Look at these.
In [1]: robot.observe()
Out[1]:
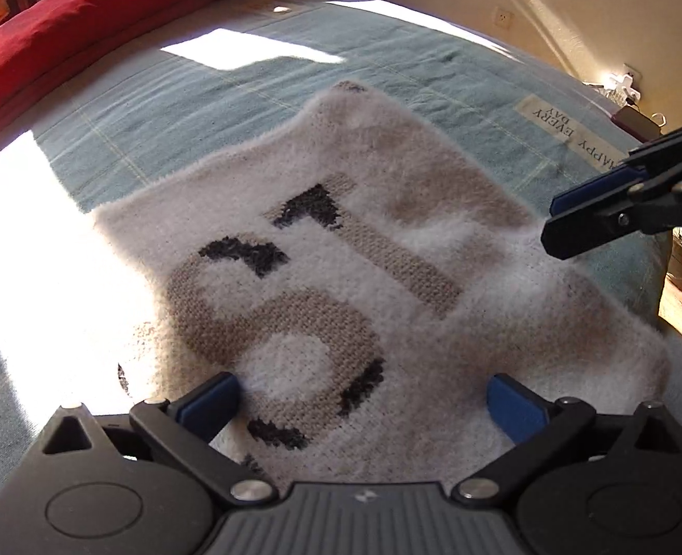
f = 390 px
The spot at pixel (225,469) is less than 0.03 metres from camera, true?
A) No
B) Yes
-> A
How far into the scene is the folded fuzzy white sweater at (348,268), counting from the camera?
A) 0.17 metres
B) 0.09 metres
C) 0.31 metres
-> A
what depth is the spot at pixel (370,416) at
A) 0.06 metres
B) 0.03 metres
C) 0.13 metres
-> C
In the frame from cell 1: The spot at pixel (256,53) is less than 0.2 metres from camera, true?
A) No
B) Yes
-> A
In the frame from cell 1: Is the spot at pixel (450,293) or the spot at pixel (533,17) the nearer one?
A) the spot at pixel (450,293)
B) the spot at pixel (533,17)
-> A
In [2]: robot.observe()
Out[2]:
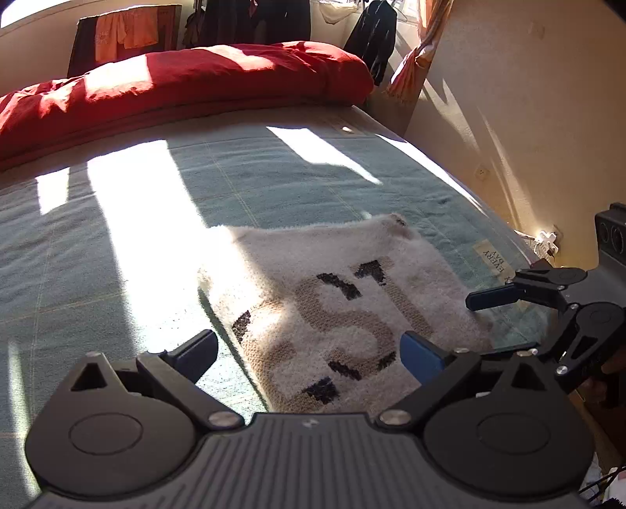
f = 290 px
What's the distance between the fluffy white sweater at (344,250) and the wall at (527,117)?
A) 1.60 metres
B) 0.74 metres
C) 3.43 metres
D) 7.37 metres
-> A
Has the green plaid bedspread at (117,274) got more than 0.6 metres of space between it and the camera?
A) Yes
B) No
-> B
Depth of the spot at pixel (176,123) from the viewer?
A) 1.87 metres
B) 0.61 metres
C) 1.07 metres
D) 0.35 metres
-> B
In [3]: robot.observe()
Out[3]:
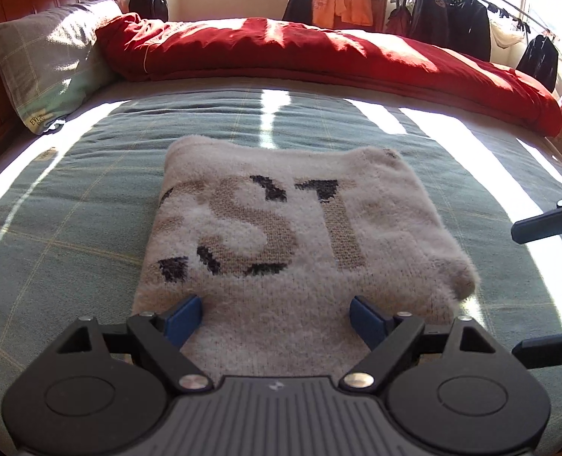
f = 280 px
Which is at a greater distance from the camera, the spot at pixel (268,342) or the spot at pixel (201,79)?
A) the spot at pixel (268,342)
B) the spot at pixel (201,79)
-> B
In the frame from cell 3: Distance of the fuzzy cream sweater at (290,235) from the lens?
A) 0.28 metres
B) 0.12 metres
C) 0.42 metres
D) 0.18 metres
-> D
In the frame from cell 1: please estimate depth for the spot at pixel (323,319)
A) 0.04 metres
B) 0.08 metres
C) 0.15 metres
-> C
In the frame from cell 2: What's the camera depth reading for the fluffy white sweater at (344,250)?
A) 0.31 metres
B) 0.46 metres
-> A
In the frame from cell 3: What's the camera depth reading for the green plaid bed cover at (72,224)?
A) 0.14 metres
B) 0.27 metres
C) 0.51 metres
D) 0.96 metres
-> B
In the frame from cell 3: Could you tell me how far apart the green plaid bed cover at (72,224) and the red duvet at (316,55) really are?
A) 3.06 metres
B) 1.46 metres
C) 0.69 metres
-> C
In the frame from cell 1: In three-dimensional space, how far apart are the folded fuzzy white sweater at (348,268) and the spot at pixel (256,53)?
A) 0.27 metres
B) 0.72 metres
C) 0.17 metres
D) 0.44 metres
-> D
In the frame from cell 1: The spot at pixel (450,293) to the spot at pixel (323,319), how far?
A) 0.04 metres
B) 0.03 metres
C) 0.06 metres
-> C
